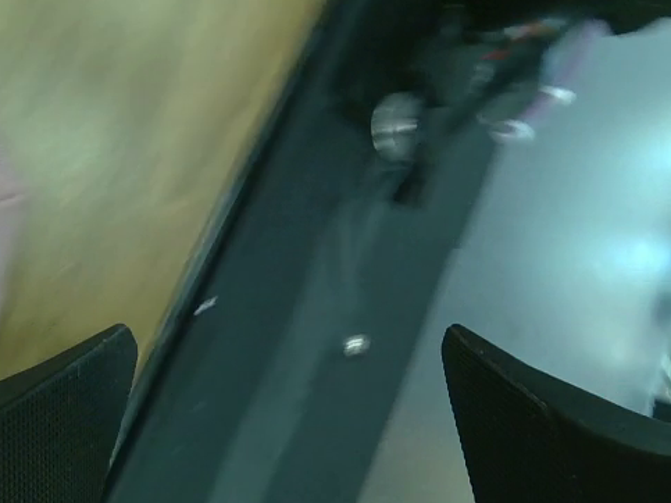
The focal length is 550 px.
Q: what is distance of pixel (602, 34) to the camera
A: Roughly 37.9 cm.
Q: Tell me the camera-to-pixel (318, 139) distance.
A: 21.6 cm from the camera.
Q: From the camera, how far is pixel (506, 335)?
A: Its depth is about 33.7 cm.
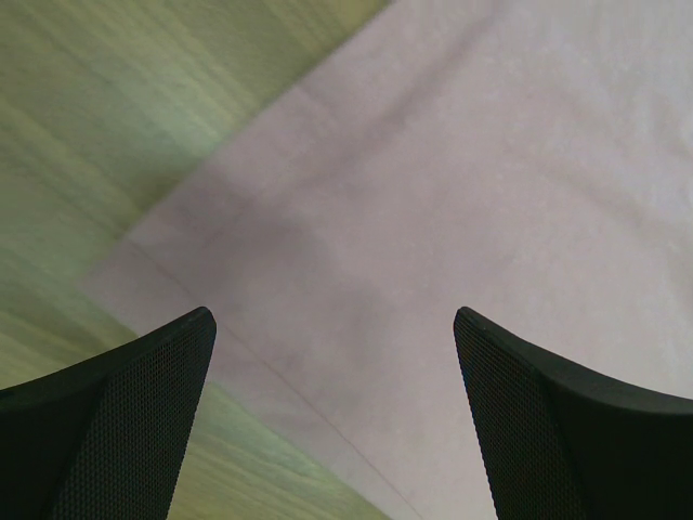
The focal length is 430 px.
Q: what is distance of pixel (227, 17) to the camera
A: Roughly 17.2 cm.
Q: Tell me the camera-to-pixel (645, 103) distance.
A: 26.1 cm from the camera.
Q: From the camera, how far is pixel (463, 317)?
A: Its depth is about 14.2 cm.
